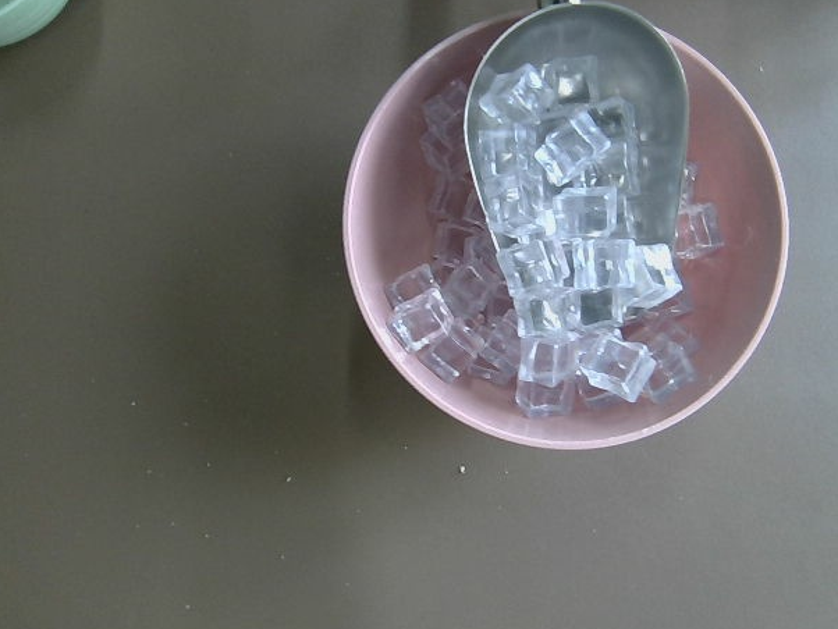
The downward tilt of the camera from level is 85 deg.
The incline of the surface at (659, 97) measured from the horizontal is 48 deg.
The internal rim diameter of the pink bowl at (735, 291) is 19.0 cm.
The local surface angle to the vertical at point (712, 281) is 18 deg.
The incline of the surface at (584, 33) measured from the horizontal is 39 deg.
